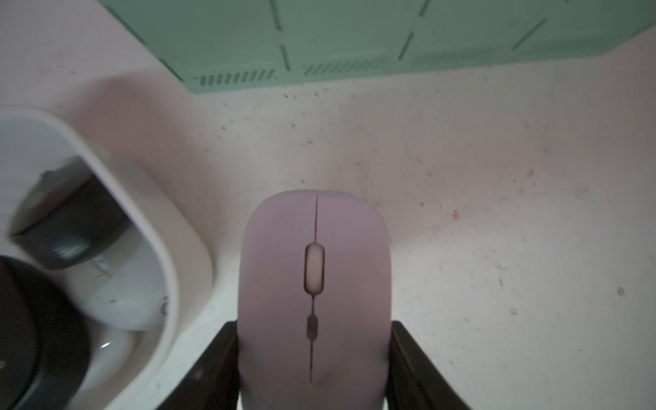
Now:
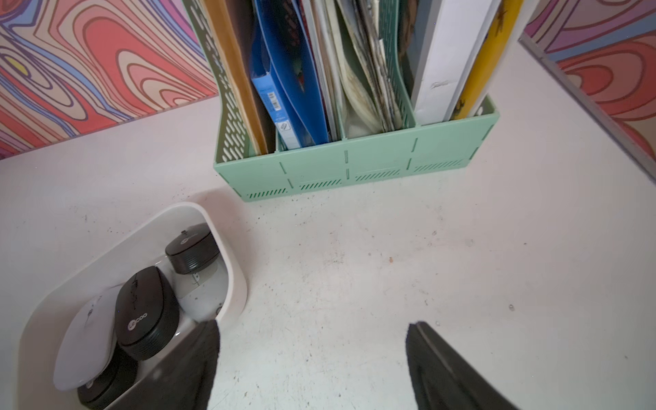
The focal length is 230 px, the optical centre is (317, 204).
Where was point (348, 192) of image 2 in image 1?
[390, 87]
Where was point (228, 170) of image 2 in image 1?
[128, 2]
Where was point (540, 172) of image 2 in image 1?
out of view
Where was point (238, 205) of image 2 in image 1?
[180, 101]
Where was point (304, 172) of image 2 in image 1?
[320, 31]
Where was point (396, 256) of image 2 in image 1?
[464, 210]
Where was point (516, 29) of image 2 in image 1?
out of view
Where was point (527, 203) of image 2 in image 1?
out of view
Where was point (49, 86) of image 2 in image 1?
out of view
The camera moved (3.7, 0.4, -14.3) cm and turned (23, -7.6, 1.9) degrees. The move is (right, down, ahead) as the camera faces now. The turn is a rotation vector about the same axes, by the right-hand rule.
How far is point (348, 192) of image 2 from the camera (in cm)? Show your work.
Same point in image 1: (390, 87)
Lens distortion: small, but non-square pixels can throw off triangulation
Depth: about 33.6 cm
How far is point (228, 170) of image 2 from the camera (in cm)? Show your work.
Same point in image 1: (128, 2)
Lens distortion: small, but non-square pixels can throw off triangulation
Depth: about 28.9 cm
